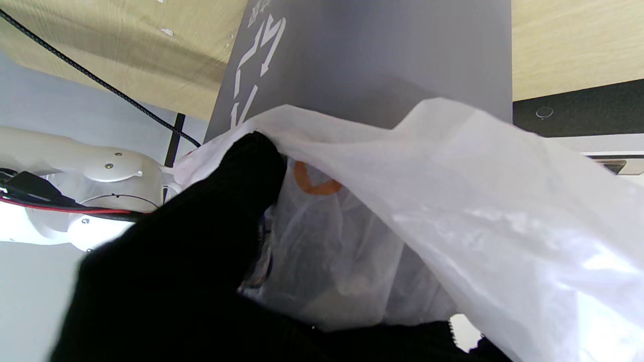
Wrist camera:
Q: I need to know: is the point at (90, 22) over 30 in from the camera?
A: no
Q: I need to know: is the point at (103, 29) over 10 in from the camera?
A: yes
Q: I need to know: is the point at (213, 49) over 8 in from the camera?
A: yes
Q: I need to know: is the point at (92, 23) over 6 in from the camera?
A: yes
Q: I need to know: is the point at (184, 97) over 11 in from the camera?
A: yes
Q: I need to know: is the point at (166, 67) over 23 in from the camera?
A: no
